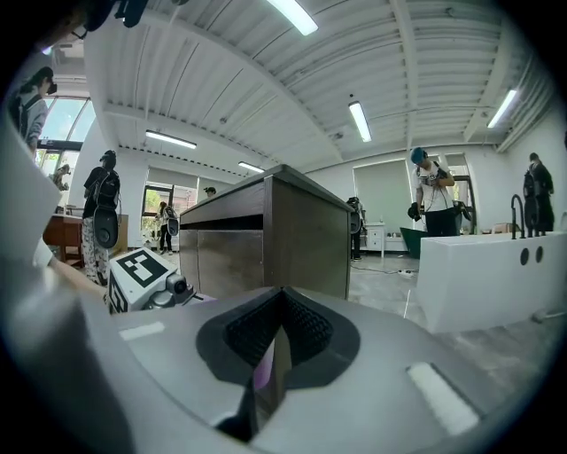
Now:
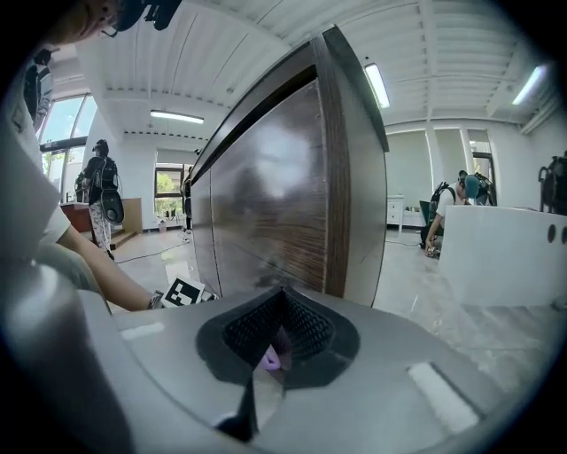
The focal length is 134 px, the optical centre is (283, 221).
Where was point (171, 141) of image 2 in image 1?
[163, 161]
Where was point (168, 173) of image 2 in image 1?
[158, 192]
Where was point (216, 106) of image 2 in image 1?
[209, 134]
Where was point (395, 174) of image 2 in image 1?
[376, 202]
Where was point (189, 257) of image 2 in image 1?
hidden
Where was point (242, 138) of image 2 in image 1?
[217, 230]
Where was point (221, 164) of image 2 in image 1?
[203, 236]
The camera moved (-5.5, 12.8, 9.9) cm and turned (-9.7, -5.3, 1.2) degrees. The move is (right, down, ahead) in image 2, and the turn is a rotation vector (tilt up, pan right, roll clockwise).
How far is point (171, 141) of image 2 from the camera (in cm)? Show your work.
Same point in image 1: (163, 161)
Lens distortion: too large to triangulate
Depth by eye ≈ 315.7 cm
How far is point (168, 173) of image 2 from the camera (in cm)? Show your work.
Same point in image 1: (158, 192)
Lens distortion: too large to triangulate
Depth by eye ≈ 343.5 cm
